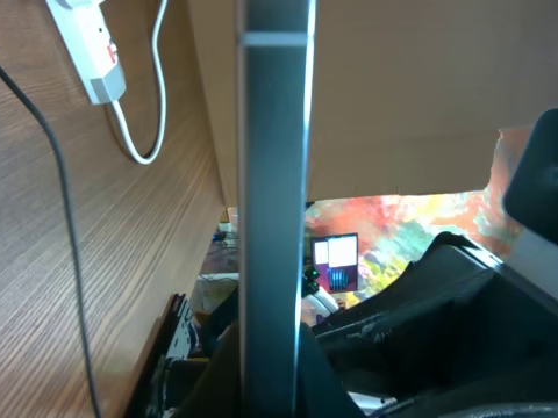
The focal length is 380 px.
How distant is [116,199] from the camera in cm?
46.2

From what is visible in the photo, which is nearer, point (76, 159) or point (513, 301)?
point (513, 301)

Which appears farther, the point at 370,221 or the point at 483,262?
the point at 370,221

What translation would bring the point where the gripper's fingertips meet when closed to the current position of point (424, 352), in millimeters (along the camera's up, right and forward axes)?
(-22, 61, 54)

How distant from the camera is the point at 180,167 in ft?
2.23

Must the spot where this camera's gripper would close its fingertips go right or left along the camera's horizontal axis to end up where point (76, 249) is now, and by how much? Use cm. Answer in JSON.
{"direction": "left", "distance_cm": 20.5}

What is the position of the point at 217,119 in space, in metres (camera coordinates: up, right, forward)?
(0.203, -0.138, 0.849)

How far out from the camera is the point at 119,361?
0.45m

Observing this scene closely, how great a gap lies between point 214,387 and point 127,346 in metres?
0.47

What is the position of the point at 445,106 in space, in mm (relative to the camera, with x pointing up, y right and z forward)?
(216, 350, 799)

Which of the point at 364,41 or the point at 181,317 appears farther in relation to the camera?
the point at 364,41

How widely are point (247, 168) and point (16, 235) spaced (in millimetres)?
332

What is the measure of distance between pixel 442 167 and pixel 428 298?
82.1 cm

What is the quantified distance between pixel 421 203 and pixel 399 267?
483mm

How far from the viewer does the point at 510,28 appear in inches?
28.37

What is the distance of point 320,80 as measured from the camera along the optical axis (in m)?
0.77

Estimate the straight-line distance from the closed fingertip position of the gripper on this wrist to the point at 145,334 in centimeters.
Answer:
48.5

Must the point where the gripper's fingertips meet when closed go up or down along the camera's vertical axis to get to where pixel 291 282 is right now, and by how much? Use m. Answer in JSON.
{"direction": "up", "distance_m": 0.023}

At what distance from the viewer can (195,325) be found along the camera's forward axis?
2.163ft

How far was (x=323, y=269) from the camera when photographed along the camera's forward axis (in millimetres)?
2442

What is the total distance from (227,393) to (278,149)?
41 millimetres

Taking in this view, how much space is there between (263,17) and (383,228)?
254.4 centimetres

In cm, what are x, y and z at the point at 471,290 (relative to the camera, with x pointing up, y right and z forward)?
(-3.0, 7.0, 13.8)

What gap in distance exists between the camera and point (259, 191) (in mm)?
54

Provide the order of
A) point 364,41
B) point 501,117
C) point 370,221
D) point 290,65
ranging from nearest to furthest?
point 290,65
point 364,41
point 501,117
point 370,221

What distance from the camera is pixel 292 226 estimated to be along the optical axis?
5.5cm

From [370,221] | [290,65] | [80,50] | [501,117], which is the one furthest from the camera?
[370,221]
